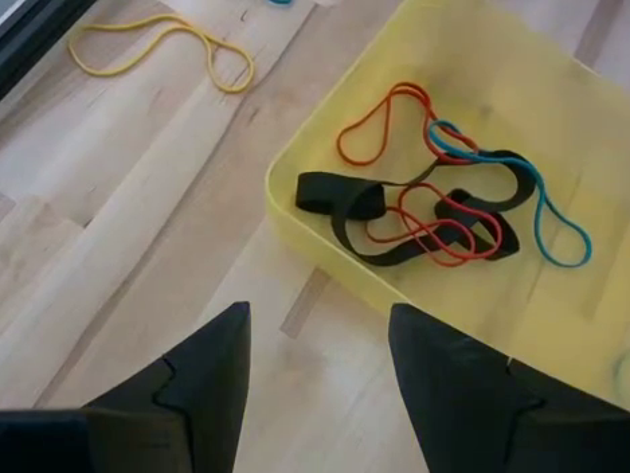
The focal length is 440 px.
1. how far to strafe and how far to raise or lower to aim at the yellow tray near [603, 321]
Report lengths in centimetres. Round it.
20 to the right, 9 down
2. Report the distance the yellow tray near [603, 321] lies ahead of the fingertips along the gripper's heading. Report lengths in centimetres. Round it.
15
